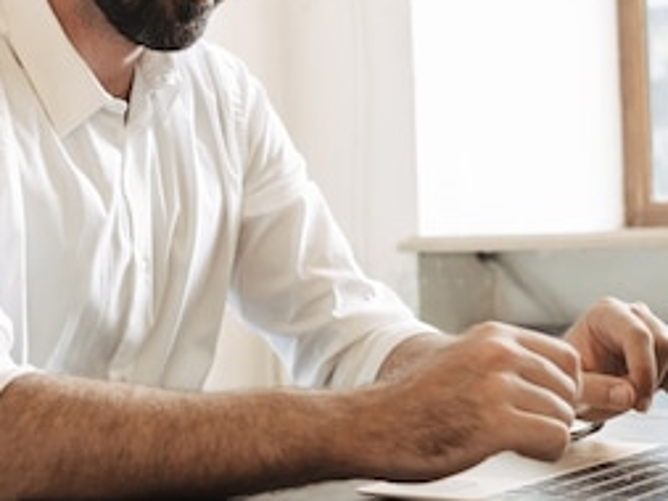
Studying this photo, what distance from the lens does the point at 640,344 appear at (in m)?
1.18

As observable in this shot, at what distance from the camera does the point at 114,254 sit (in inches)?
53.7

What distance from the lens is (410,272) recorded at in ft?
8.85

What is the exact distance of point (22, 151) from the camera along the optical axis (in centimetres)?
129

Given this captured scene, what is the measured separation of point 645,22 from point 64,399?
2343mm

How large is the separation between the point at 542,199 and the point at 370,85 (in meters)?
0.43

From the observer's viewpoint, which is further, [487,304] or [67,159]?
[487,304]

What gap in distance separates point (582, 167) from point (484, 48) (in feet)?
1.09

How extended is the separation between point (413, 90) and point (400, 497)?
1.84 m

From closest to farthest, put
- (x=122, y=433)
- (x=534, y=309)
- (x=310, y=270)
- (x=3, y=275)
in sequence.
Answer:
(x=122, y=433) < (x=3, y=275) < (x=310, y=270) < (x=534, y=309)

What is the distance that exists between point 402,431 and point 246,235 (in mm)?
740

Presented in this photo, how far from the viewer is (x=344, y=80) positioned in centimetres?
281

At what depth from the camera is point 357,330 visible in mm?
1503

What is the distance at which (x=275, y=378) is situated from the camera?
2.92 m

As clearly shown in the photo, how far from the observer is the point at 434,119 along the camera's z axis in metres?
2.74

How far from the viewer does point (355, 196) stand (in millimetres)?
2791

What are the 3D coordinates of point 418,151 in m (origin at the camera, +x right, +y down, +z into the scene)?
(0.15, -0.18, 2.71)

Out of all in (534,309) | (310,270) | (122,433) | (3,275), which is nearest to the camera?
(122,433)

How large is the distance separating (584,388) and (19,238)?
485mm

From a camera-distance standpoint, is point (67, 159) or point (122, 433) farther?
point (67, 159)

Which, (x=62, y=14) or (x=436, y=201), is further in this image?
(x=436, y=201)

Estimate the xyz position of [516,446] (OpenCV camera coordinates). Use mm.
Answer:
(103, 113, 872)

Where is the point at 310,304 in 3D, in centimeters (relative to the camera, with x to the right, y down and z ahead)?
(-3, 6, 156)
